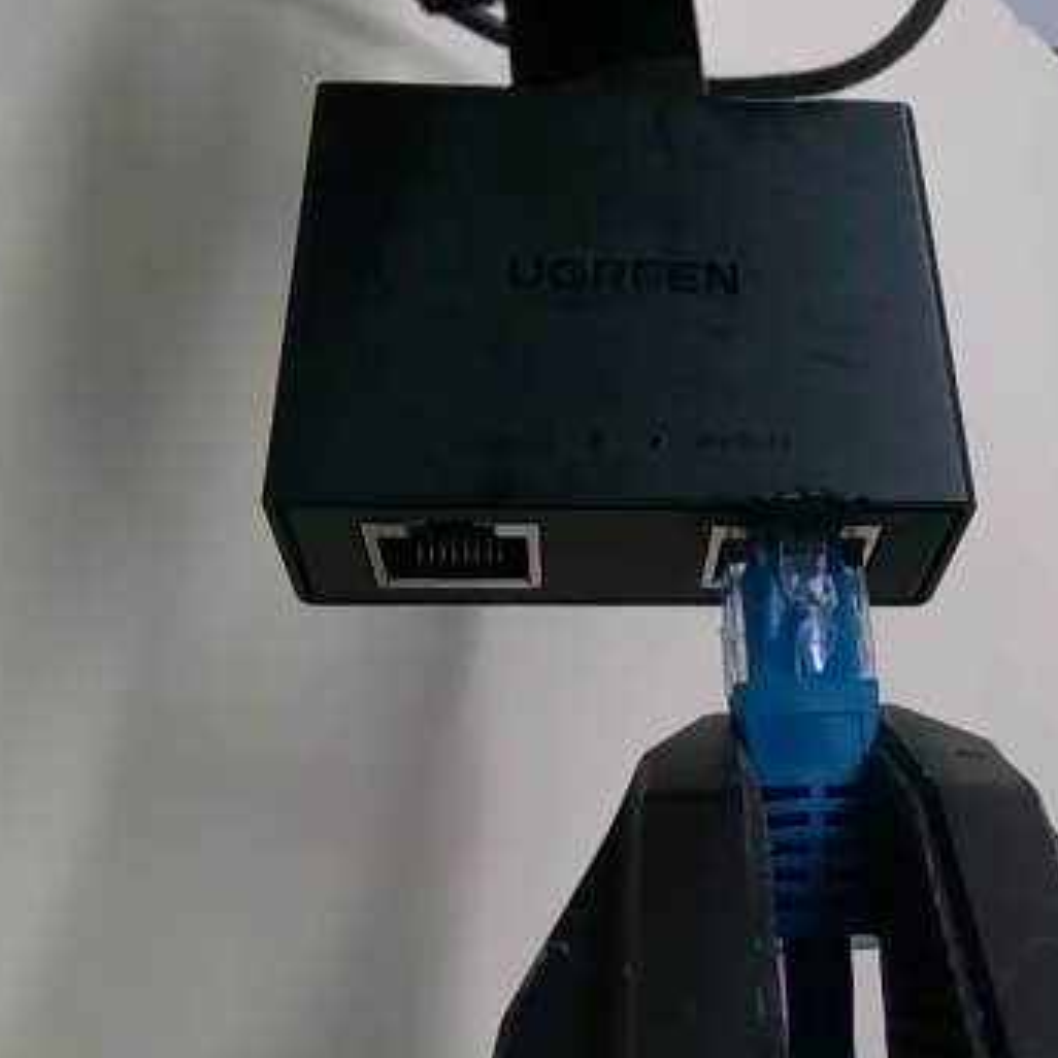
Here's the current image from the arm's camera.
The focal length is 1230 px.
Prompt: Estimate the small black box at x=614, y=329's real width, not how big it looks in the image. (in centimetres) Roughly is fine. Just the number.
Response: 6

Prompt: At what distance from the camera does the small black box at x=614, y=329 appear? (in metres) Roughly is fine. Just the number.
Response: 0.11

